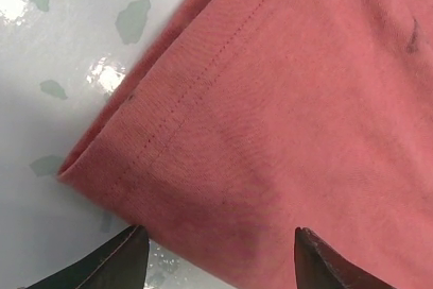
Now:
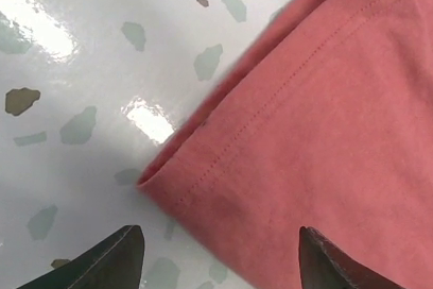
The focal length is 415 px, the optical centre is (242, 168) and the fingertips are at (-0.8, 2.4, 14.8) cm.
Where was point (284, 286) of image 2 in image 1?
[245, 269]
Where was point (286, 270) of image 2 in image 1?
[245, 252]
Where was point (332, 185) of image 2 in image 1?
[292, 155]
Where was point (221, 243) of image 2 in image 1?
[167, 232]
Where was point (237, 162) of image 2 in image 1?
[177, 138]
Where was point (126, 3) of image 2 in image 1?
out of view
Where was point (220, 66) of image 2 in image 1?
[148, 24]
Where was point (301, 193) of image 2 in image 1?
[257, 167]
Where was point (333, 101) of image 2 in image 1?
[288, 59]
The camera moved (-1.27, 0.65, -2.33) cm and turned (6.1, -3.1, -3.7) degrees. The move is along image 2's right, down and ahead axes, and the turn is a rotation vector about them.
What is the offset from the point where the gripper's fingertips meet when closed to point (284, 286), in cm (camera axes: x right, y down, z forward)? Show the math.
Match in image 1: (245, 269)
Lens distortion: small
Corrected for the turn = (245, 269) rotated by (-6.1, 3.1, 3.7) degrees = (260, 318)
Shift in y = 318 − 286 = 32 px
Pixels from centre = 318 − 168 = 150 px
Depth = (focal length × move down − pixels from centre × move ahead) / shift = (415 × 0.65 − 150 × (-2.33)) / 32 = (269.75 − (-349.5)) / 32 = 619.25 / 32 = 19.4 cm
Right of the camera = (x − centre x) × depth / focal length = (284 − 242) × 19.4 / 415 = 2.0 cm
Down from the camera = (y − centre y) × depth / focal length = (286 − 168) × 19.4 / 415 = 5.5 cm
Offset = (right, down, depth) − fingertips = (2.0, 5.5, 19.4) − (-0.8, 2.4, 14.8) = (2.8, 3.1, 4.6) cm
Would the fingertips close on that exact spot? no
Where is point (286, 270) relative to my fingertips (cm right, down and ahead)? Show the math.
Match in image 1: (245, 252)
Lens distortion: small
Corrected for the turn = (245, 252) rotated by (-6.1, 3.1, 3.7) degrees = (261, 300)
Shift in y = 300 − 270 = 30 px
Pixels from centre = 300 − 168 = 132 px
Depth = (focal length × move down − pixels from centre × move ahead) / shift = (415 × 0.65 − 132 × (-2.33)) / 30 = (269.75 − (-307.56)) / 30 = 577.31 / 30 = 19.2 cm
Right of the camera = (x − centre x) × depth / focal length = (286 − 242) × 19.2 / 415 = 2.0 cm
Down from the camera = (y − centre y) × depth / focal length = (270 − 168) × 19.2 / 415 = 4.7 cm
Offset = (right, down, depth) − fingertips = (2.0, 4.7, 19.2) − (-0.8, 2.4, 14.8) = (2.8, 2.3, 4.4) cm
Would the fingertips close on that exact spot? no
